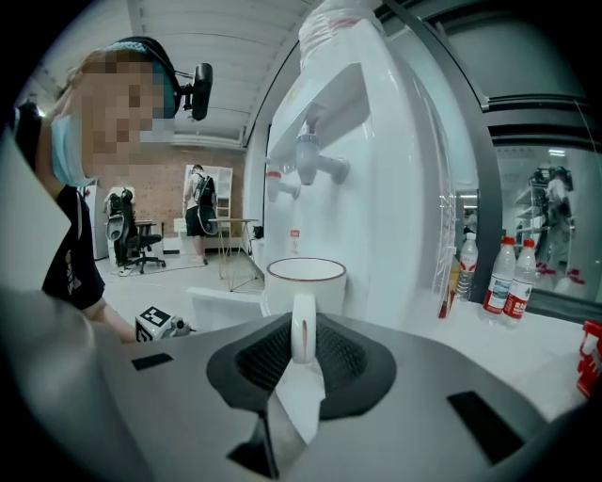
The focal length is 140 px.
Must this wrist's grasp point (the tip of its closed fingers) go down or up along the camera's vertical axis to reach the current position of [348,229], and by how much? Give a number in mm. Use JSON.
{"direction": "up", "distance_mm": 67}

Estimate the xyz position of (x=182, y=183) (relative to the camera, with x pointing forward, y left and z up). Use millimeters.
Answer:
(2618, 2863, 1403)

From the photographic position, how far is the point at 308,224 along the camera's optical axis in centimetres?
22.4

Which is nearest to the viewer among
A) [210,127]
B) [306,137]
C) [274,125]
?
[306,137]

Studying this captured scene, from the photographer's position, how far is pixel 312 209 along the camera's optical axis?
0.212 meters

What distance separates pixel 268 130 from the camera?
2485 millimetres

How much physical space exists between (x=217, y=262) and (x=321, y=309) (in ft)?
8.711

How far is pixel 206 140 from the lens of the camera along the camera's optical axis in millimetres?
2559

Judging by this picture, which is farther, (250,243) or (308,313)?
(250,243)

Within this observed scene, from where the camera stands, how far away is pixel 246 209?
2783 mm

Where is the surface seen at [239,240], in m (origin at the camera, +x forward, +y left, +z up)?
(3.377, 1.616, 0.043)

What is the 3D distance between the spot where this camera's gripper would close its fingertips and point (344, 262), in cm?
8.0

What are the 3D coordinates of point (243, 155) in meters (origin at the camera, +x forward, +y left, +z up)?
(3.245, 1.602, 2.285)

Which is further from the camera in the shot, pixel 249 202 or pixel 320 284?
pixel 249 202

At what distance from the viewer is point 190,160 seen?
2.625 m

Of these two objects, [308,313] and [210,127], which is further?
[210,127]

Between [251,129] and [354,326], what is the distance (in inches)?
153.88

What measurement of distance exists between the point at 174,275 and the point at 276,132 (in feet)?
7.313

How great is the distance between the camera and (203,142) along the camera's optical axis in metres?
2.574

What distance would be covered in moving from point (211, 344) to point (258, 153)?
10.294 ft

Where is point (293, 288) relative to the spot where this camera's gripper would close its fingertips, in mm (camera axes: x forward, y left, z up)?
(3, 2, 16)

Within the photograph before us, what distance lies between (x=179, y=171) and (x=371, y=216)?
4.217 meters

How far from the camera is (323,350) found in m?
0.084

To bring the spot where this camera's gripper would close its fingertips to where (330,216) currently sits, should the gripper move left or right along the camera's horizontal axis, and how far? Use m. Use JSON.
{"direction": "right", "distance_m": 0.041}

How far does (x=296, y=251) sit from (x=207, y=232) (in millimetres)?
2460

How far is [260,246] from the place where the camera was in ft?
5.965

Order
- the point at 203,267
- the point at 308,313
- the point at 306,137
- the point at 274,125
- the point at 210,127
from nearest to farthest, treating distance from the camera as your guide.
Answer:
the point at 308,313 → the point at 306,137 → the point at 274,125 → the point at 203,267 → the point at 210,127
